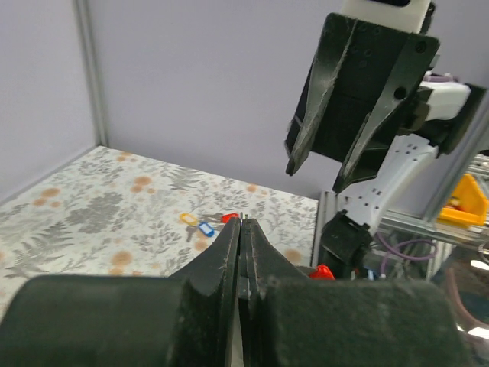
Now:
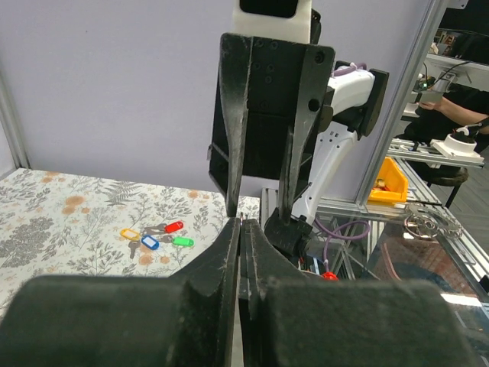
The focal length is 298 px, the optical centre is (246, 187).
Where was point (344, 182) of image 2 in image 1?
[413, 195]
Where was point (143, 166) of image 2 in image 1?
[207, 155]
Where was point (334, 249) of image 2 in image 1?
[390, 265]
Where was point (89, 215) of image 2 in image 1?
[153, 196]
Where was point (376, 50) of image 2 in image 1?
[472, 52]
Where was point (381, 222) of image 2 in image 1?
[449, 244]
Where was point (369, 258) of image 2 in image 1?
[432, 280]
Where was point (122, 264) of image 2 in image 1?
[179, 246]
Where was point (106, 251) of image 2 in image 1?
[166, 231]
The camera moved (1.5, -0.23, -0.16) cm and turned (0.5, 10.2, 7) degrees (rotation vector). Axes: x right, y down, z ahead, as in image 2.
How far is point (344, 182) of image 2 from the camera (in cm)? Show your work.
Match in image 1: (413, 195)
Lens distortion: small
Without the rotation = (413, 195) rotated by (-0.5, -10.2, -7) degrees = (349, 181)
Disparity in x = 349 − 344 = 5 px, too small to triangulate
Estimated depth ≈ 88.2 cm
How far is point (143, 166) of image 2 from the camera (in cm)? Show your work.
Match in image 1: (207, 155)
Lens distortion: small
Without the rotation = (207, 155) rotated by (-0.5, -10.2, -7) degrees = (148, 165)
Disparity in x = 148 − 143 = 5 px, too small to triangulate
Estimated depth ≈ 89.0 cm
